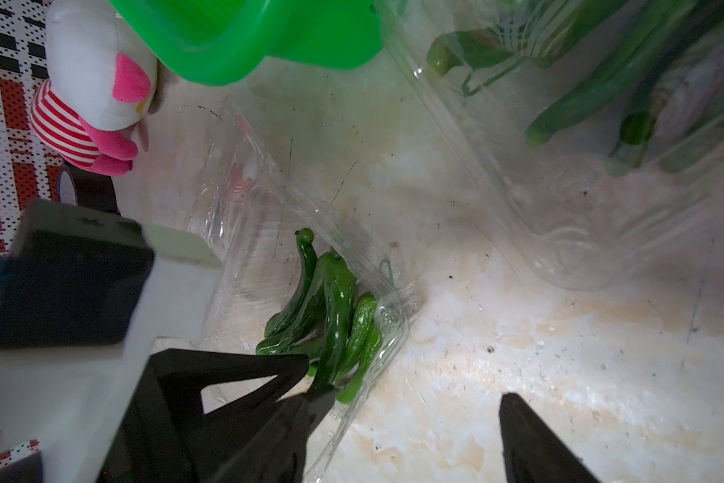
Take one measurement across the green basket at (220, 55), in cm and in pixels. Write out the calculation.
Real size ≈ 12.3 cm
Edge pixels: (143, 40), (380, 40)
Size in the image = 380 − 143 = 237 px
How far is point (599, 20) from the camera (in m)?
0.128
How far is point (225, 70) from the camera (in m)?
0.118
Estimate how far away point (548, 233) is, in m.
0.151
